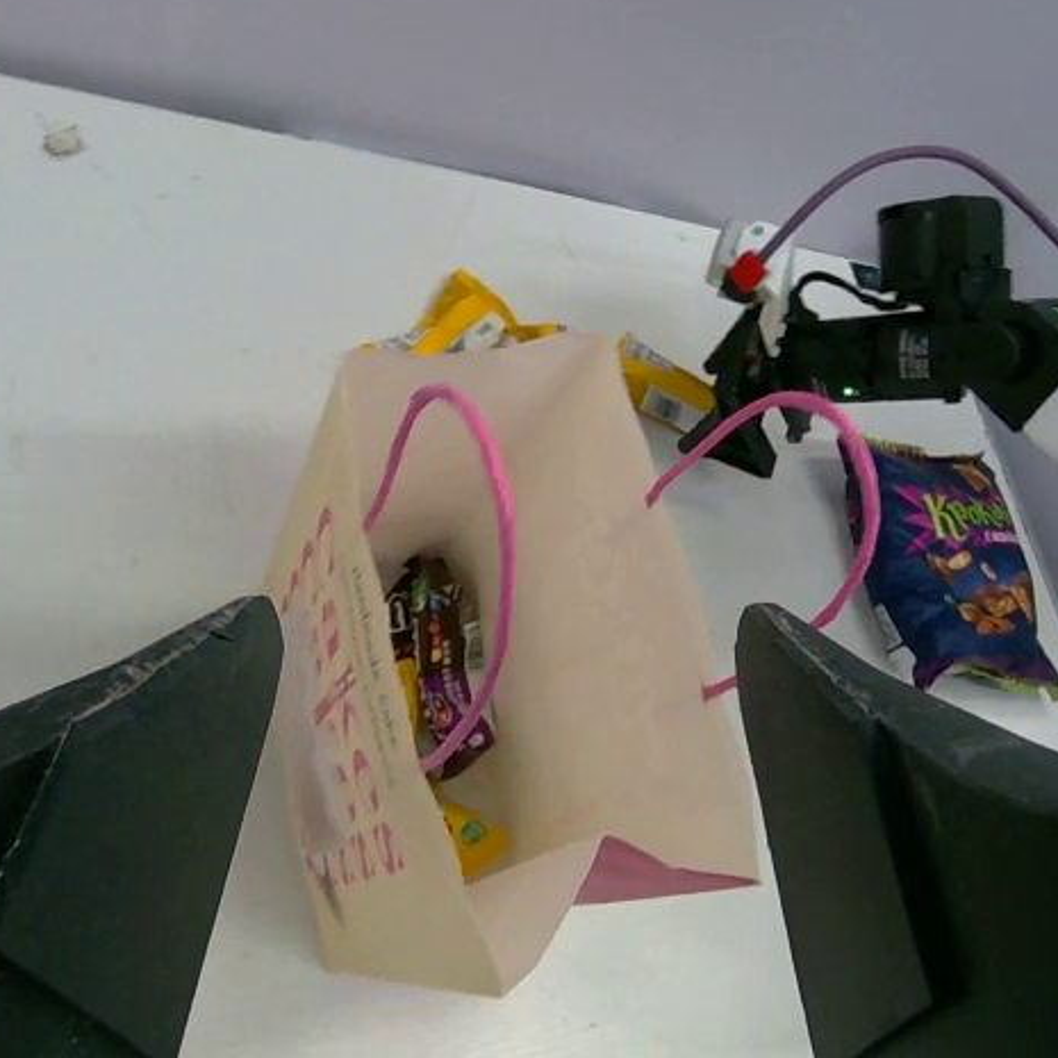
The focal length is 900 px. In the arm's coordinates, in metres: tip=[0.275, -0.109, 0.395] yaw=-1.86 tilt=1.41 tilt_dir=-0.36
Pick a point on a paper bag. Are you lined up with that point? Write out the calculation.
Paper bag: pixel (615, 779)
Going straight down, the gripper lands at: (211, 883)
Offset right in the picture ≈ 0.135 m
Offset up in the picture ≈ 0.030 m
Picture right, in the arm's axes = (cos(yaw), sin(yaw)) = (cos(-1.86), sin(-1.86)) = (-0.285, -0.958)
Picture up, in the arm's axes = (-sin(yaw), cos(yaw)) = (0.958, -0.285)
Move = offset right · picture right + offset up · picture up = 0.135 · (-0.285, -0.958) + 0.030 · (0.958, -0.285) = (-0.010, -0.138) m
Target = tip + move = (0.275, -0.109) + (-0.010, -0.138) = (0.265, -0.247) m
Distance to move = √((-0.010)² + (-0.138)²) = 0.138 m
Lined up (within 0.02 m)? 0.138 ≥ 0.02, so no
